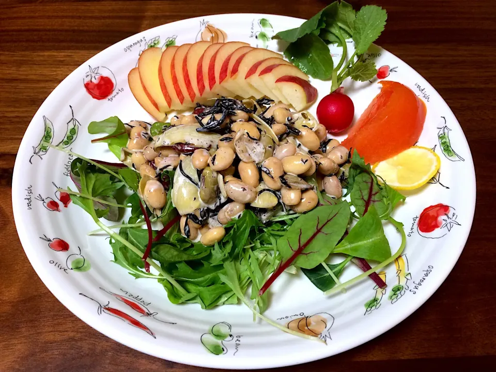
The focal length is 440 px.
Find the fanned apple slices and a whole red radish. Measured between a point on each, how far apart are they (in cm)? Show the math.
Fanned apple slices: at (216, 77), depth ≈ 25.3 cm
Whole red radish: at (336, 112), depth ≈ 24.8 cm
Gap across the image ≈ 7.1 cm
Depth gap = 25.3 - 24.8 = 0.5 cm
Total distance = sqrt(gap across the image^2 + depth gap^2) = sqrt(7.1^2 + 0.5^2) = 7.1 cm
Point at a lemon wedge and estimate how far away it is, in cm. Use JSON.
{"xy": [408, 168], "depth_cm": 23.2}
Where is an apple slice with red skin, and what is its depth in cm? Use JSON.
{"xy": [152, 78], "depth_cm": 26.1}
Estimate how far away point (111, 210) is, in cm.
22.9
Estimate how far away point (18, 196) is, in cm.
21.9
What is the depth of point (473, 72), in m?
0.292
